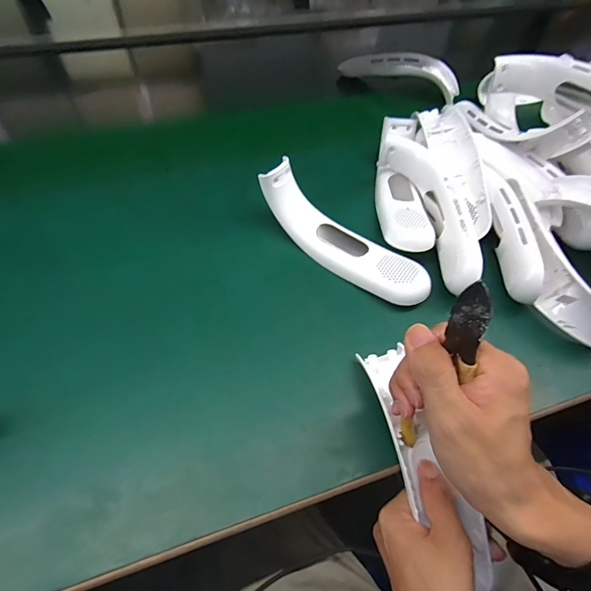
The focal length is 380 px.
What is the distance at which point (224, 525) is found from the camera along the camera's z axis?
0.253m

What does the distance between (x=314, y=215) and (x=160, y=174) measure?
0.220 m

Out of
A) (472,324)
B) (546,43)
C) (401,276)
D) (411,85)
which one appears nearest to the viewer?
(472,324)

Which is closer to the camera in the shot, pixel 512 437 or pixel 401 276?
pixel 512 437

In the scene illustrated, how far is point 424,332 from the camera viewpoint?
0.224 metres

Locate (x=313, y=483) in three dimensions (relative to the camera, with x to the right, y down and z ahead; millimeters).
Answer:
(13, 135, 271)

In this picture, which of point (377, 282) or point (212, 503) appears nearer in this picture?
point (212, 503)

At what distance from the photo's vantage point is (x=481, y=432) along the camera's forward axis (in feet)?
0.651

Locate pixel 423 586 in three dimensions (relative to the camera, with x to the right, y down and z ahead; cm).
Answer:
(8.3, 18.8, 24.3)

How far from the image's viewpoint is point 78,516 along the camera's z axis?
25.6cm

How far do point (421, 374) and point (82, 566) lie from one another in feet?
0.800

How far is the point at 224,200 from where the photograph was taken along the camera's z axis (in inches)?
17.15

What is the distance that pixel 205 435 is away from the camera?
0.297 m

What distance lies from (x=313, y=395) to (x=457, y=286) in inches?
6.91

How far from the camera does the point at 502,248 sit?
39.4 centimetres

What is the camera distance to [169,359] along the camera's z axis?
0.343 m

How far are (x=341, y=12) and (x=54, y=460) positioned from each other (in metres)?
2.082

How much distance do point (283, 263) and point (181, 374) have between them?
0.148m

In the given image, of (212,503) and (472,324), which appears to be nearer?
(472,324)

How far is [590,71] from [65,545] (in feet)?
2.078

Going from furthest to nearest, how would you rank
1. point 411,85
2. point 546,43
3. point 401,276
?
1. point 546,43
2. point 411,85
3. point 401,276

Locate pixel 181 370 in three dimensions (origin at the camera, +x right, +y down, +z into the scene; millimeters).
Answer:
(-102, 67, 336)

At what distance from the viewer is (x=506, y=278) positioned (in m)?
0.384
